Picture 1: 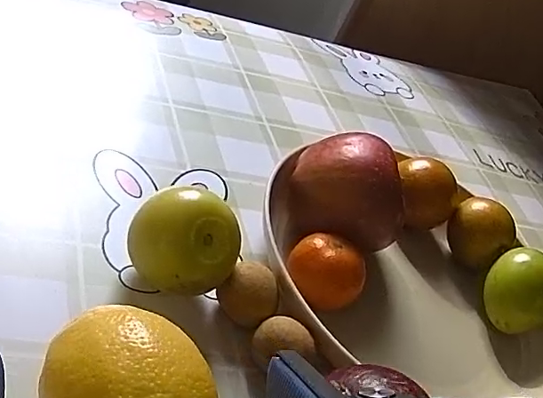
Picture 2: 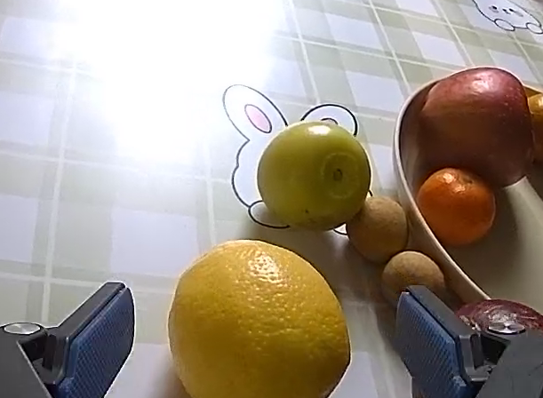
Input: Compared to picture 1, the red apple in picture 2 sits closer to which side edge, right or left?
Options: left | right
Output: right
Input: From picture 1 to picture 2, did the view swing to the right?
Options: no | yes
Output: no
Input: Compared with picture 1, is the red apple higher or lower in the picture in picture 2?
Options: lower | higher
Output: higher
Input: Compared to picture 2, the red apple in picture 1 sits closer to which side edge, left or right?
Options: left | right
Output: left
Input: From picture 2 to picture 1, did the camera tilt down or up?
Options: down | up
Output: up
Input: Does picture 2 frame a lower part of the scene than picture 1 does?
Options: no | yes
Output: yes
